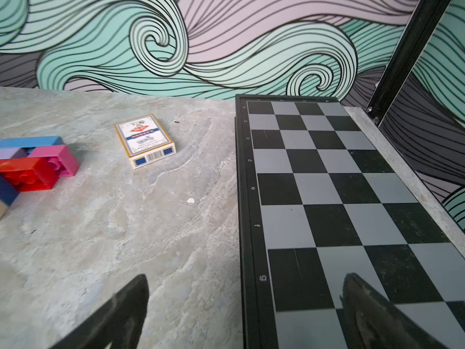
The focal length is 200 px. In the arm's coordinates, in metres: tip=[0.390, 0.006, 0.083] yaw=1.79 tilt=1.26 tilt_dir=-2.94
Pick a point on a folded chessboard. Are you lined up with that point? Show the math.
Folded chessboard: at (335, 187)
Spot straight below the gripper: (238, 320)
Offset right in the image ~ 0.097 m
Offset up in the image ~ 0.101 m
Image right, in the arm's axes = (cos(yaw), sin(yaw)) = (cos(1.79), sin(1.79)) = (-0.217, 0.976)
Image up, in the arm's axes = (-sin(yaw), cos(yaw)) = (-0.976, -0.217)
Move = offset right * image right + offset up * image up = 0.097 * (-0.217, 0.976) + 0.101 * (-0.976, -0.217) = (-0.120, 0.073) m
Target = tip + move = (0.390, 0.006) + (-0.120, 0.073) = (0.270, 0.079) m
Length of the move = sqrt((-0.120)**2 + 0.073**2) = 0.140 m
Lined up (within 0.02 m)? 0.140 >= 0.02, so no
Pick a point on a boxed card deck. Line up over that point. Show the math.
Boxed card deck: at (145, 142)
Spot straight below the gripper: (238, 320)
Offset right in the image ~ -0.129 m
Offset up in the image ~ 0.180 m
Image right, in the arm's axes = (cos(yaw), sin(yaw)) = (cos(1.79), sin(1.79)) = (-0.217, 0.976)
Image up, in the arm's axes = (-sin(yaw), cos(yaw)) = (-0.976, -0.217)
Move = offset right * image right + offset up * image up = -0.129 * (-0.217, 0.976) + 0.180 * (-0.976, -0.217) = (-0.148, -0.165) m
Target = tip + move = (0.390, 0.006) + (-0.148, -0.165) = (0.242, -0.159) m
Length of the move = sqrt((-0.148)**2 + (-0.165)**2) = 0.222 m
Lined up already (within 0.02 m)? 0.222 >= 0.02, so no
